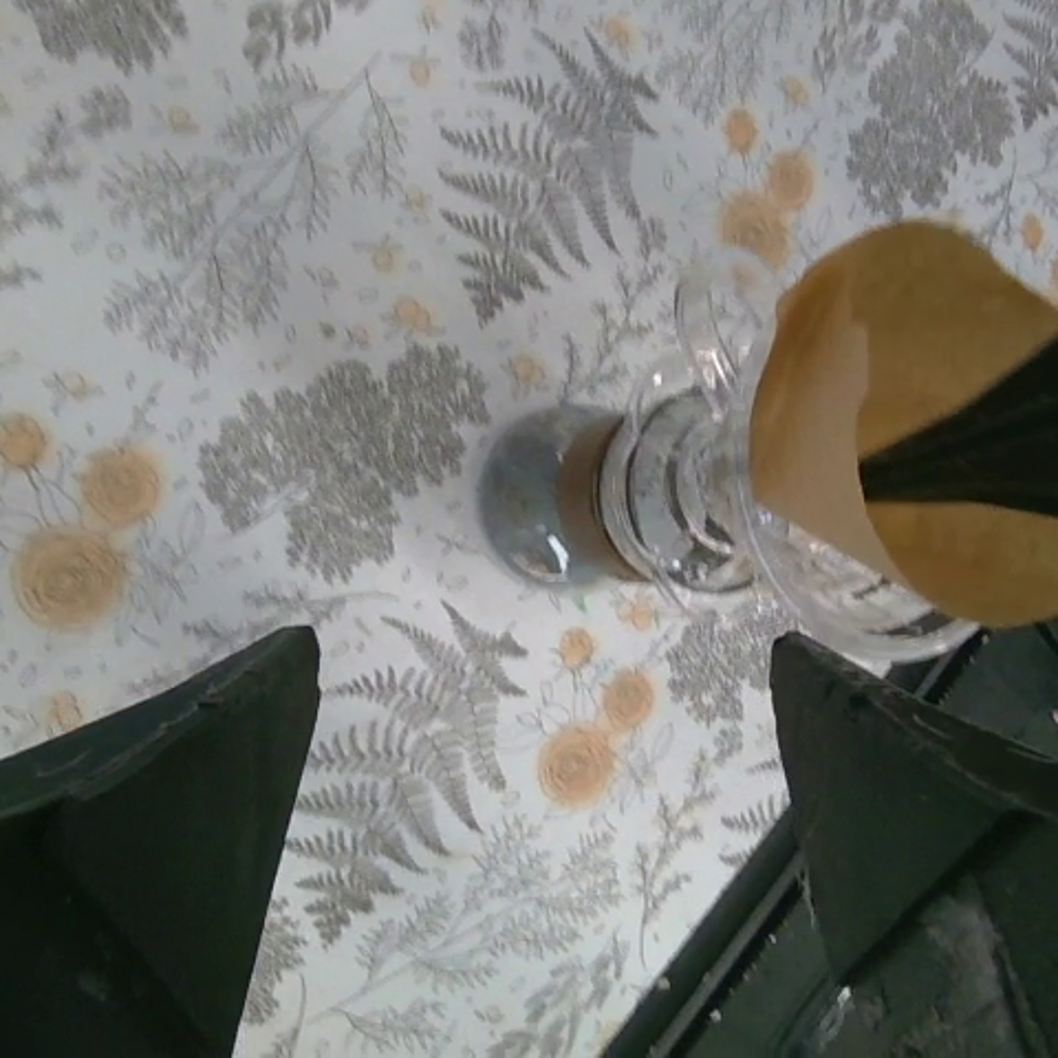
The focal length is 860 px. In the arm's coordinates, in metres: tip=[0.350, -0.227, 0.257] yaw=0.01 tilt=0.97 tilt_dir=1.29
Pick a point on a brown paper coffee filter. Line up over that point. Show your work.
Brown paper coffee filter: pixel (907, 320)
Going straight down, the gripper lands at: (327, 601)
Offset right in the picture ~ 0.106 m
Offset up in the picture ~ 0.076 m
Picture right, in the arm's axes = (cos(yaw), sin(yaw)) = (cos(0.01), sin(0.01)) = (1.000, 0.010)
Picture up, in the arm's axes = (-sin(yaw), cos(yaw)) = (-0.010, 1.000)
Move = offset right * picture right + offset up * picture up = 0.106 * (1.000, 0.010) + 0.076 * (-0.010, 1.000) = (0.105, 0.077) m
New position = tip + move = (0.350, -0.227) + (0.105, 0.077) = (0.455, -0.150) m
Distance to move = sqrt(0.105**2 + 0.077**2) = 0.130 m
Already lined up (within 0.02 m)? 0.130 >= 0.02, so no
